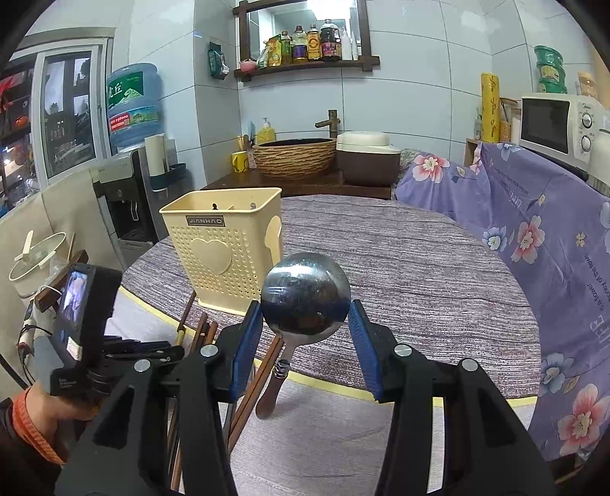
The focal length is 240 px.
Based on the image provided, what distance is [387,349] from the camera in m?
0.080

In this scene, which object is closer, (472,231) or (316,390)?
(316,390)

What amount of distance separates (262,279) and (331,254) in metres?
0.187

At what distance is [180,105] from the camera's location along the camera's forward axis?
81.1 cm

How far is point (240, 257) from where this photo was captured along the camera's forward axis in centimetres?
24.3

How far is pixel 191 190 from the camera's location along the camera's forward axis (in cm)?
102.3

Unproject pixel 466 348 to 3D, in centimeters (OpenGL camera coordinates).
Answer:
(19.0, -12.1, -21.0)

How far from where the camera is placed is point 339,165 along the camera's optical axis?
31.77 inches

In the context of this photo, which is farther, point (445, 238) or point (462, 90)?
point (462, 90)

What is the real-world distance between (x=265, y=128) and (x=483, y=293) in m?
1.210

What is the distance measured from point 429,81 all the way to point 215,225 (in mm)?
1273

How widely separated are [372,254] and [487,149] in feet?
2.926

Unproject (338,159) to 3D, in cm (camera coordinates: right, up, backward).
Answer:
(11.6, 30.9, -79.4)

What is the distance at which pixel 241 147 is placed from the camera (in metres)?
1.203

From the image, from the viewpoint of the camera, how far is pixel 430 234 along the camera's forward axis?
1.472ft

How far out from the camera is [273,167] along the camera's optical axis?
2.877ft

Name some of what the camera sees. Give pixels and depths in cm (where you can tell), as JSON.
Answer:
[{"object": "steel ladle", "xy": [305, 292], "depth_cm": 11.4}, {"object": "sink counter", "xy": [298, 183], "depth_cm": 85.8}, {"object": "water dispenser", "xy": [126, 191]}, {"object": "purple floral cloth", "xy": [534, 243]}]

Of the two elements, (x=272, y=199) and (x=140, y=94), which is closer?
(x=272, y=199)
